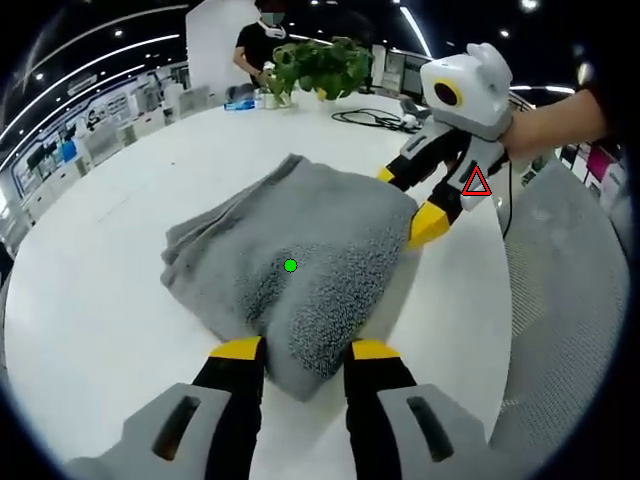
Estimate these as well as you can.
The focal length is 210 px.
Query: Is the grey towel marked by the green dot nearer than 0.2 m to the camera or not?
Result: yep
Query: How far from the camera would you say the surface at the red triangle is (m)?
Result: 0.123 m
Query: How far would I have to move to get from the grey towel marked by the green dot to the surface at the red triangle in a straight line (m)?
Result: 0.153 m
